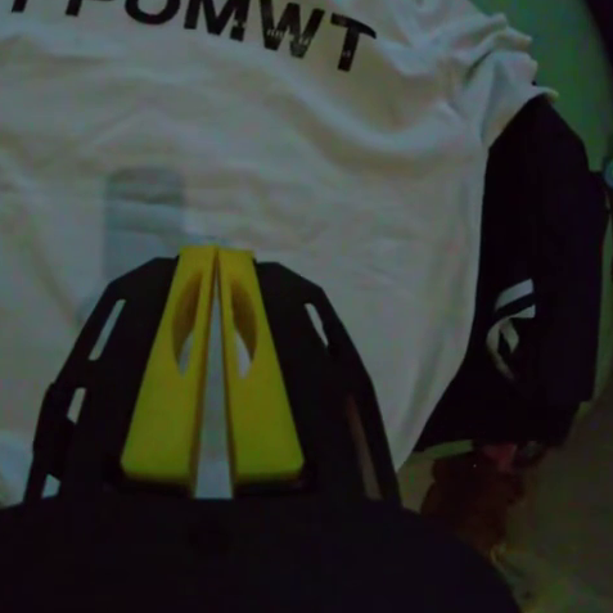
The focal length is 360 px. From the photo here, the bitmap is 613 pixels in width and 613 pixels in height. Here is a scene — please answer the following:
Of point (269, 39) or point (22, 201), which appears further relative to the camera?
point (269, 39)

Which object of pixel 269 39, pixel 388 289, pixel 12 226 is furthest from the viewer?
pixel 388 289

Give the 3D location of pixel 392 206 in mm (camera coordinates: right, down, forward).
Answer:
(89, -98, 355)

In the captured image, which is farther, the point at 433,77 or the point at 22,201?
the point at 433,77

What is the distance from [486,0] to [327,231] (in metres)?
0.54

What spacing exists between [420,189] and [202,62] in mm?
249

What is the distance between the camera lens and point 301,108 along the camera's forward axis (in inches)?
11.92

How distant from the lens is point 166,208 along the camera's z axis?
0.896 feet

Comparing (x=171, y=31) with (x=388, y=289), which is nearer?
(x=171, y=31)

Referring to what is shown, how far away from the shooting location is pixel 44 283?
239 mm

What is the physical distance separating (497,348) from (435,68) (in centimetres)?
31.7

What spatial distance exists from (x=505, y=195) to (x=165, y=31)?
0.39m

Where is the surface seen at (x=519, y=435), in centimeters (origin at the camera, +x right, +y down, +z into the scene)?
(34.6, 20.5, 51.8)

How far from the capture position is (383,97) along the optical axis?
0.33 metres

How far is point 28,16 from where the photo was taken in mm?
182

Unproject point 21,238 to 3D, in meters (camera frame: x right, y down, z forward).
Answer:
(-0.227, -0.051, 0.224)

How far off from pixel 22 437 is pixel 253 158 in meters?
0.33

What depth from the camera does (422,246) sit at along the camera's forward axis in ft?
1.23

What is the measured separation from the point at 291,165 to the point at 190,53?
137mm

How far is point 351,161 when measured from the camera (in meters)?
0.33

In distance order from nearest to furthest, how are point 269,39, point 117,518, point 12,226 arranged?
point 117,518 < point 12,226 < point 269,39

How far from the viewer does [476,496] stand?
1.28 meters

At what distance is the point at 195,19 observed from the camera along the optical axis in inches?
9.83
